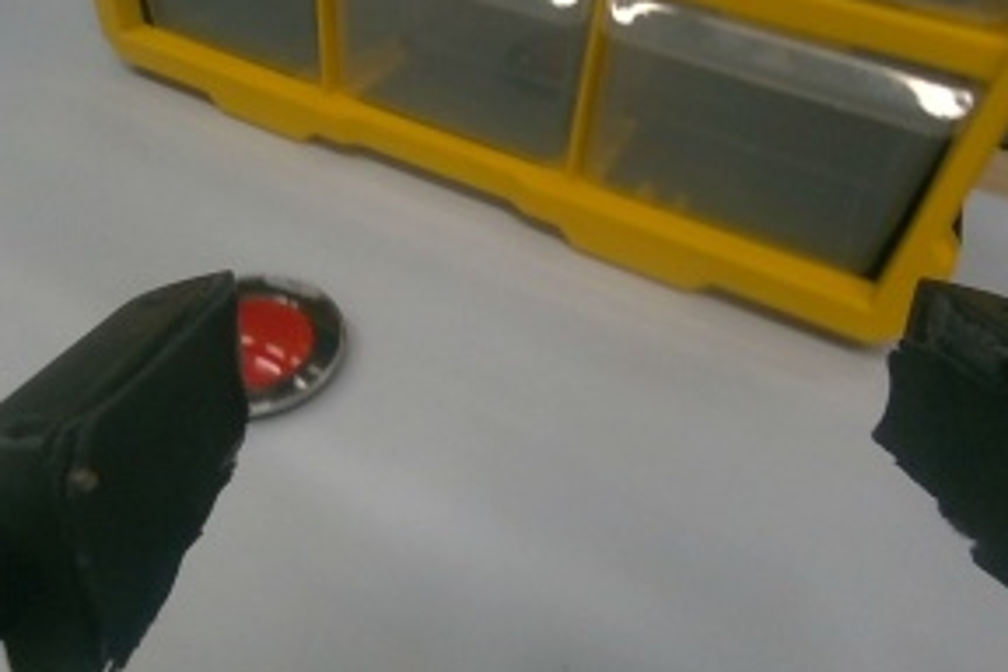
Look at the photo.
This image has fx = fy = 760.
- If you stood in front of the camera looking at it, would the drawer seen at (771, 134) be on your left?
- Yes
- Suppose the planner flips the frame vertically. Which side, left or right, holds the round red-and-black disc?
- Left
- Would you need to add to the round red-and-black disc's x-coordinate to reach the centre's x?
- Yes
